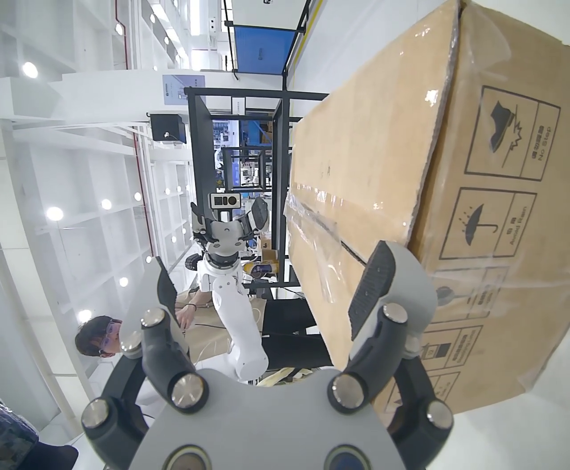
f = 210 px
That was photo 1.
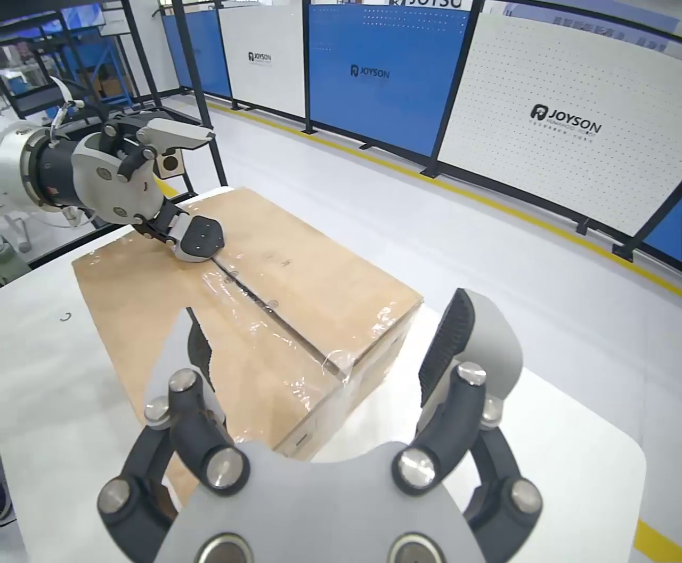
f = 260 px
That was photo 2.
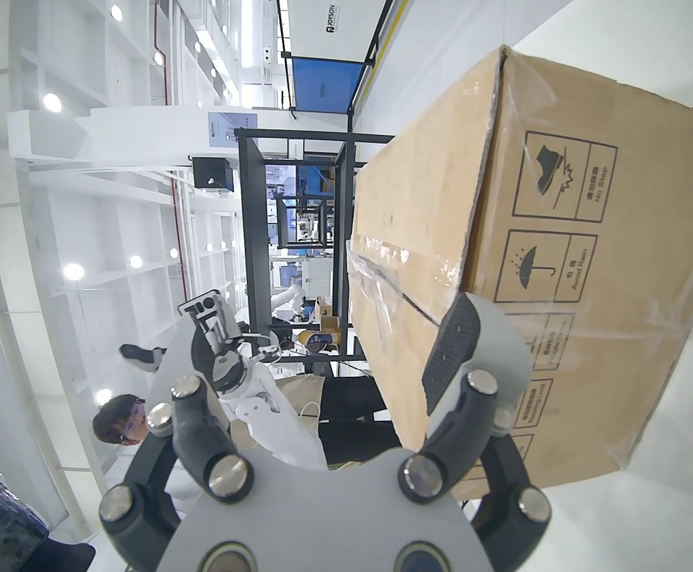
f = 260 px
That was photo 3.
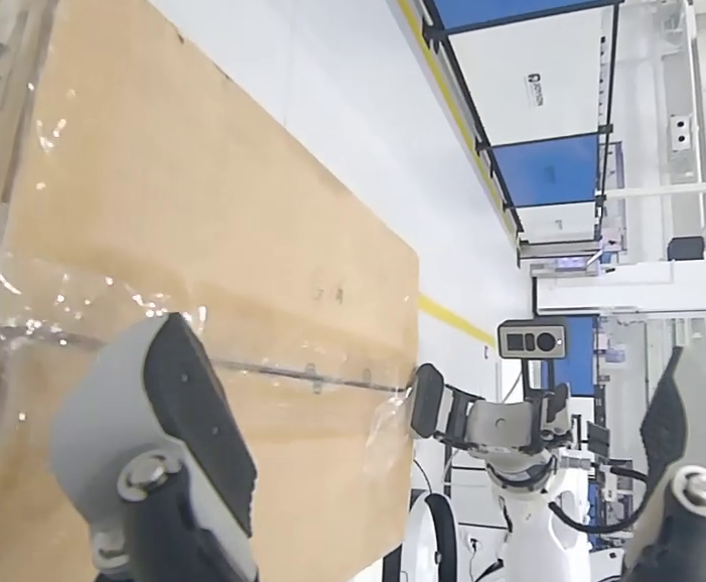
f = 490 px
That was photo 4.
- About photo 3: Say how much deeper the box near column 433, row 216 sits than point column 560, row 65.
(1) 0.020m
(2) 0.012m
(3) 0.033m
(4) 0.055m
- 4
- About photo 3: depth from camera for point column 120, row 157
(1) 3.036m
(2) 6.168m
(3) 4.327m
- 1
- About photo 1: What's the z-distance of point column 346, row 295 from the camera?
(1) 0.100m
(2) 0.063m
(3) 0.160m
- 3
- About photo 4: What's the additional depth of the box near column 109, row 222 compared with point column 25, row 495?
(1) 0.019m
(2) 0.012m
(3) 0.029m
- 3
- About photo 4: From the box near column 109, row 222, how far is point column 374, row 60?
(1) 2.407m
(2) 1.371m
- 1
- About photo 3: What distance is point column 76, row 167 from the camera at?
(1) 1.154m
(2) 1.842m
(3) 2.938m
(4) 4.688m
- 3
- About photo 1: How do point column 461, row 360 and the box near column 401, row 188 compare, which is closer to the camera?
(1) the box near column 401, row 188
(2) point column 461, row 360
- 1
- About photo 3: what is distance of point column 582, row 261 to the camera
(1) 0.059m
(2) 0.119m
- 2
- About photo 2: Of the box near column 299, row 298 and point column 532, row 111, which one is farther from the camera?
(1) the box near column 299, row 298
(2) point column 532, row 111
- 2
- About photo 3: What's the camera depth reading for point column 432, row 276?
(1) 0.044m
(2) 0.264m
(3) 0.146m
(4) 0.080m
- 3
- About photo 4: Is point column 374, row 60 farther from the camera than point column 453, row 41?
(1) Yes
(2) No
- 2
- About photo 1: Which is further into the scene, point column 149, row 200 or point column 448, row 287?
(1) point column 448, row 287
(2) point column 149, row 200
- 2
